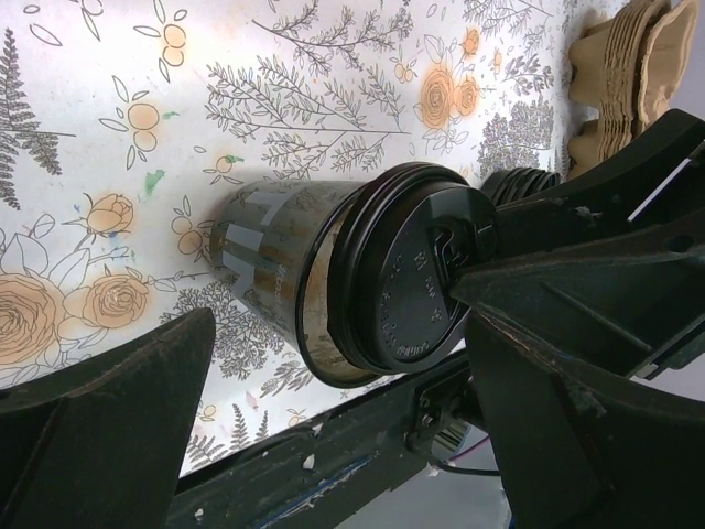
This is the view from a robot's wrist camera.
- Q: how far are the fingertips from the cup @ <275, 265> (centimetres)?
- approximately 3.3 centimetres
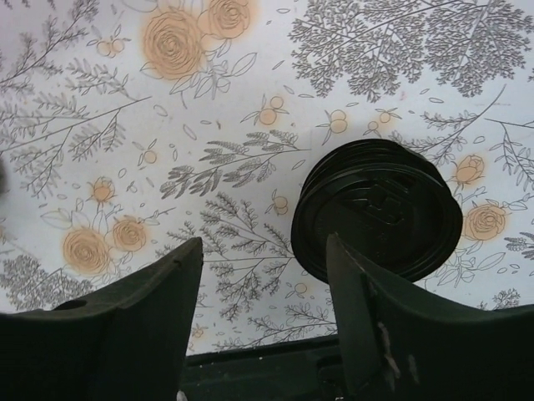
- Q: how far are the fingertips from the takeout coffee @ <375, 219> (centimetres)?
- approximately 7.7 centimetres
